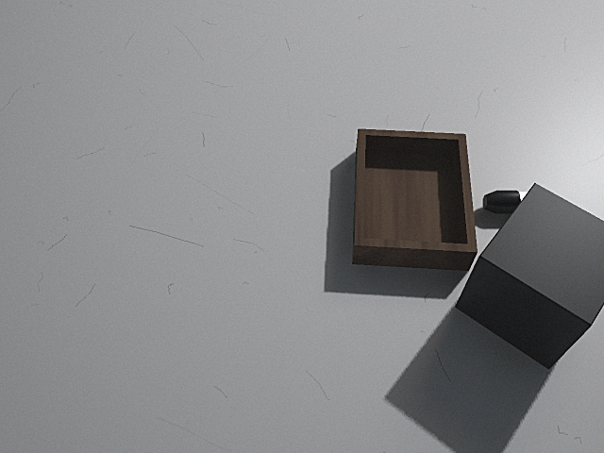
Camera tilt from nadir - 33 deg
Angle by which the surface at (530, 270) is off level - 0 deg
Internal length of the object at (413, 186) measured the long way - 0.07 m
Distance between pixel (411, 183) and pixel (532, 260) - 0.10 m
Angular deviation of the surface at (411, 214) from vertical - 90 deg
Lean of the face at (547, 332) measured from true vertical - 0 deg
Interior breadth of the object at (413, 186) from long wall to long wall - 0.05 m
